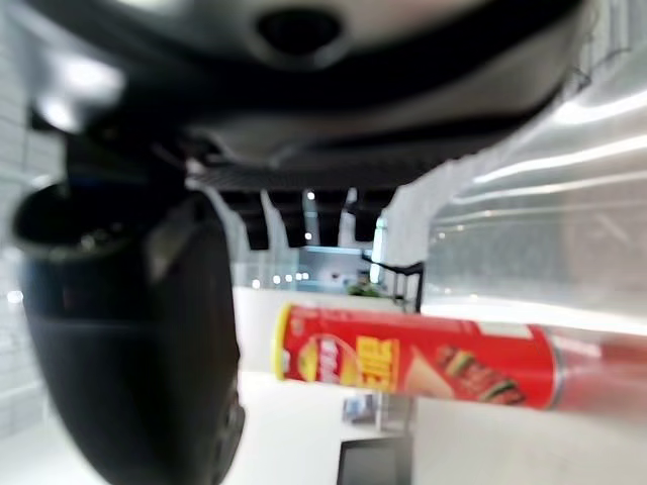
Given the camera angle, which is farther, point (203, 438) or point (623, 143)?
point (623, 143)

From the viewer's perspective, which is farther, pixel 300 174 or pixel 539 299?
pixel 539 299

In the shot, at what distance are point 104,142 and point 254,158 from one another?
0.027 meters

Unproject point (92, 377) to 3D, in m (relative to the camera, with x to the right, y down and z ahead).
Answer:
(-0.045, 0.025, 0.060)

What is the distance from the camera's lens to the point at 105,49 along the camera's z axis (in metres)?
0.047

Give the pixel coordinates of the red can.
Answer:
[413, 363]

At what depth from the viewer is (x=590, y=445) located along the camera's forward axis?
0.600 feet

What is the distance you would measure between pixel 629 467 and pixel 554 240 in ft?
0.479

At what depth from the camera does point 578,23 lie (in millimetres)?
43

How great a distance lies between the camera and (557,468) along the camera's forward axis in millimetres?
208

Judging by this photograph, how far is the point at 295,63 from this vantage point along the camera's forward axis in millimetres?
47

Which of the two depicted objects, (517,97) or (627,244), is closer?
(517,97)

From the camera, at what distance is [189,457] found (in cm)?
7.7

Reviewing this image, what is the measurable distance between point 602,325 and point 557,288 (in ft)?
0.143

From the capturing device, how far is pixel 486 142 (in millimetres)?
57

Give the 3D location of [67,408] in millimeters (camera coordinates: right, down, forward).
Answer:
(-53, 33, 63)

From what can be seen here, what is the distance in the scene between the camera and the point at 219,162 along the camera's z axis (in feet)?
0.219

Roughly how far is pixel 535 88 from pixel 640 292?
0.604 feet
